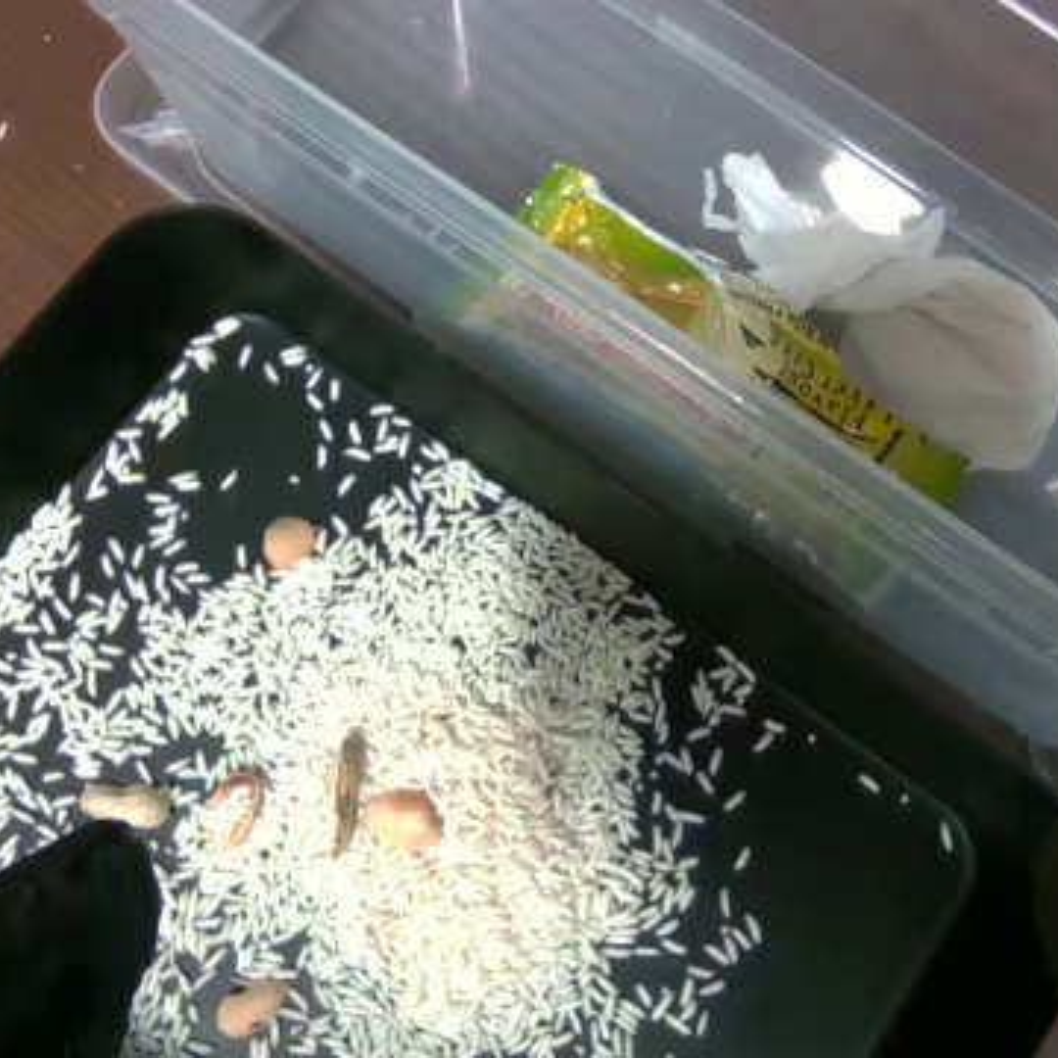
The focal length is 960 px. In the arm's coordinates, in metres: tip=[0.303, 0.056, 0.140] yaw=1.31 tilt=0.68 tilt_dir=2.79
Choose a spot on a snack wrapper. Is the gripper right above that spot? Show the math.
Snack wrapper: at (642, 265)
Going straight down, the gripper lands at: (538, 798)
Offset right in the image ≈ 0.024 m
Offset up in the image ≈ 0.133 m
Image right, in the arm's axes = (cos(yaw), sin(yaw)) = (cos(1.31), sin(1.31)) = (0.258, 0.966)
Image up, in the arm's axes = (-sin(yaw), cos(yaw)) = (-0.966, 0.258)
Move = offset right × image right + offset up × image up = 0.024 × (0.258, 0.966) + 0.133 × (-0.966, 0.258) = (-0.122, 0.057) m
New position = tip + move = (0.303, 0.056) + (-0.122, 0.057) = (0.181, 0.113) m
Length of the move = √((-0.122)² + 0.057²) = 0.135 m
Lined up (within 0.02 m)? 0.135 ≥ 0.02, so no
